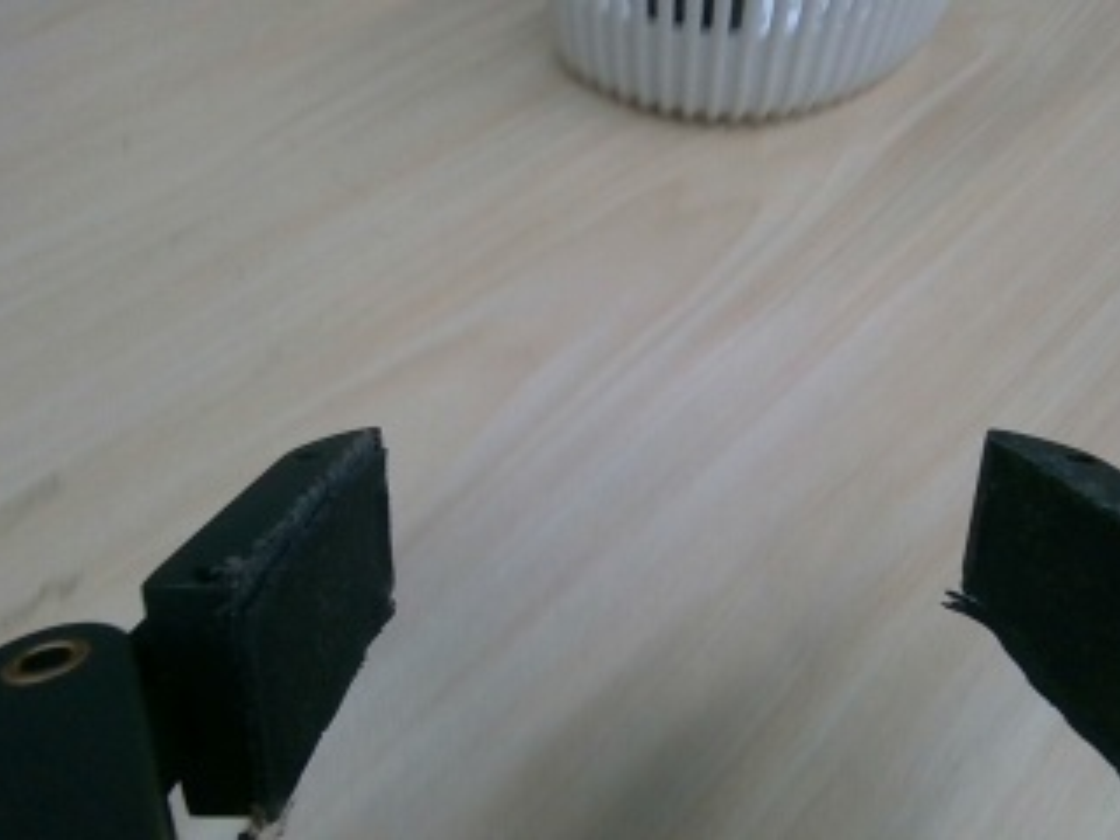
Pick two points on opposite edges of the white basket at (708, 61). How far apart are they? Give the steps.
Real size ≈ 10.7 cm
Opposite edges: (565, 59), (904, 59)
Size in the image = 904 - 565 = 339 px
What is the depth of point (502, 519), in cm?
16.4
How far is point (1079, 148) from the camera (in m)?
0.23
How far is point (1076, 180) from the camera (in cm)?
22.1
